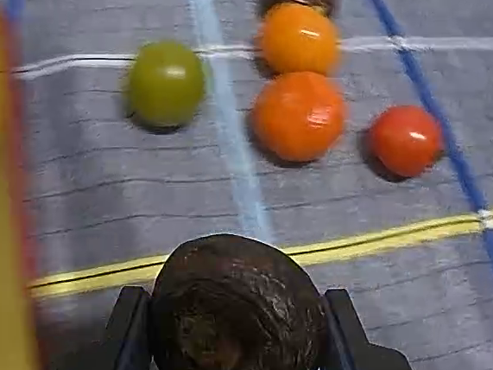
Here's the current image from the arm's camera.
Operator: How far should the jaws open to grab the green fruit at [165, 88]?
Robot: About 3.2 centimetres
Operator: Which one is farther, camera-wise: the green fruit at [165, 88] or the dark brown fruit at [237, 318]?
Robot: The green fruit
Operator: Does the small red tomato at [404, 135] measure less than 6 centimetres from side to side? Yes or no?
Robot: Yes
